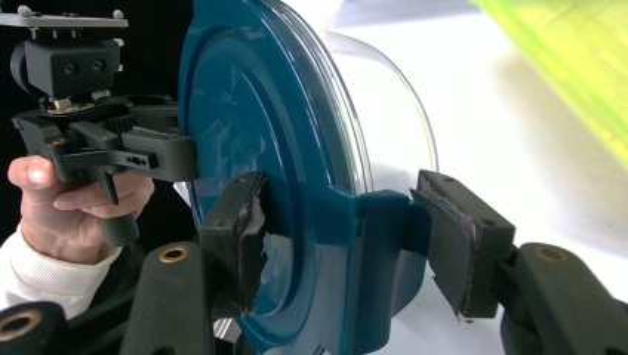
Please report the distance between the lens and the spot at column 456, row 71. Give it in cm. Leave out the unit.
21.8

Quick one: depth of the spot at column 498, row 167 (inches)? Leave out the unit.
6.9

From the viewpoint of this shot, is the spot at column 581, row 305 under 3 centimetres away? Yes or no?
no

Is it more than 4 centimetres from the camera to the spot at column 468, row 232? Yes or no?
yes

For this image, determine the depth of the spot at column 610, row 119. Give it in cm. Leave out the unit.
10.7

